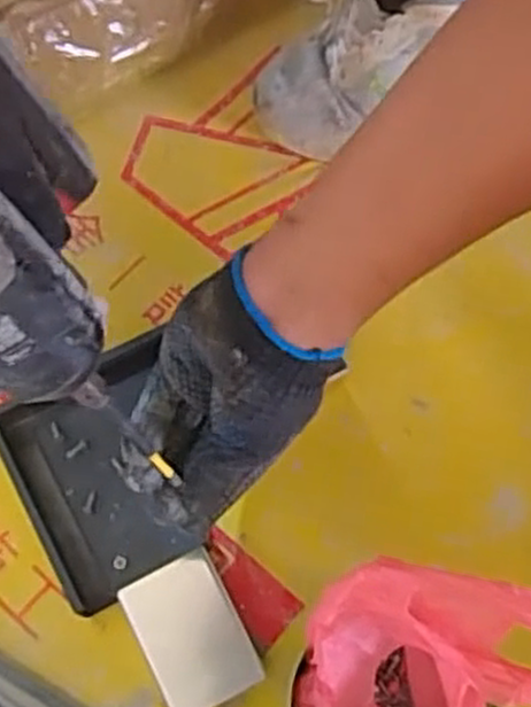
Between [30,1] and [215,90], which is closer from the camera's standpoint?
[30,1]

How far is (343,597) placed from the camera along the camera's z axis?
448 millimetres

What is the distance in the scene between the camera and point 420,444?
0.607m

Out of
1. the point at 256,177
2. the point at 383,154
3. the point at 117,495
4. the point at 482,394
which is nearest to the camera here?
the point at 383,154

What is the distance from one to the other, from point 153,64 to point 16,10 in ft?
0.371

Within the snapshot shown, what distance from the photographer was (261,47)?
725 millimetres

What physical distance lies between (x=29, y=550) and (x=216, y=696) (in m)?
0.160

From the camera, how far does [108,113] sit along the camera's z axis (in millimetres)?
688

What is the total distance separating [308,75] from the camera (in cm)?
66.1

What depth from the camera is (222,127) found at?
0.699 metres

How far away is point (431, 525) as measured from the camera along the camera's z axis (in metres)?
0.581

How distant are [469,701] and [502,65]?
310 mm

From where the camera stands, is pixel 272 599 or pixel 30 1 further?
pixel 30 1

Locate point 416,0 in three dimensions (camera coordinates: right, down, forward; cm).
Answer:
(9.7, -22.5, 57.2)

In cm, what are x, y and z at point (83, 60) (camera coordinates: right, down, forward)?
(-13.5, -21.8, 67.1)

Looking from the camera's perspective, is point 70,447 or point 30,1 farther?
point 30,1

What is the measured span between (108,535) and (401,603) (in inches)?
7.85

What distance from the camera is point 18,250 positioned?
0.379 m

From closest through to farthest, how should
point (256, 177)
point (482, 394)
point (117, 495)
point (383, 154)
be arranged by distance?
point (383, 154), point (117, 495), point (482, 394), point (256, 177)

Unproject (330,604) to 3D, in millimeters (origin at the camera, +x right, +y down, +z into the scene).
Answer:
(34, 131, 451)

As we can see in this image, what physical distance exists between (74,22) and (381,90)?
0.224m

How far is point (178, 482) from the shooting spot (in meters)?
0.484

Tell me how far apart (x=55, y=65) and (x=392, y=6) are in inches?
9.78
